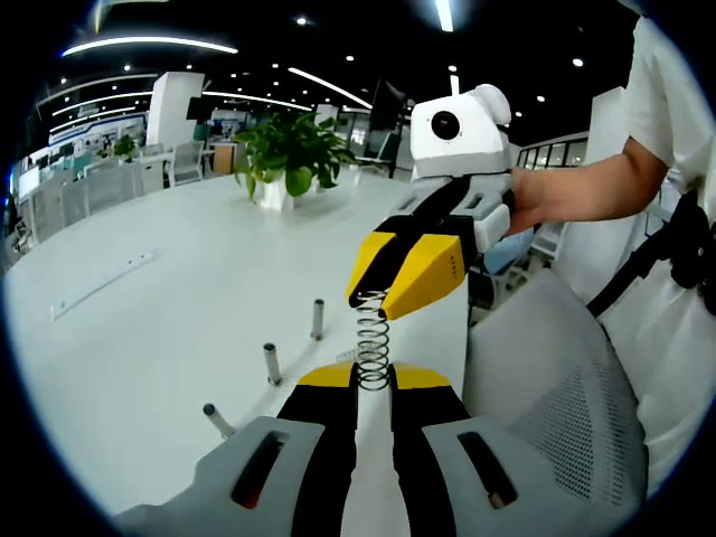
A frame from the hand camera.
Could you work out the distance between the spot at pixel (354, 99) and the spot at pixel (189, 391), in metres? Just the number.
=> 6.529
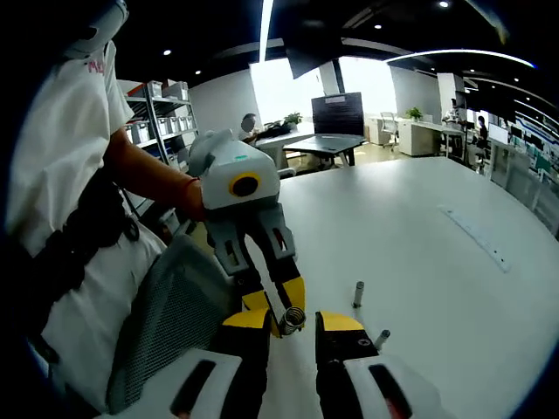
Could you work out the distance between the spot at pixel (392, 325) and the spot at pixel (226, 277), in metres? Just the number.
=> 0.312
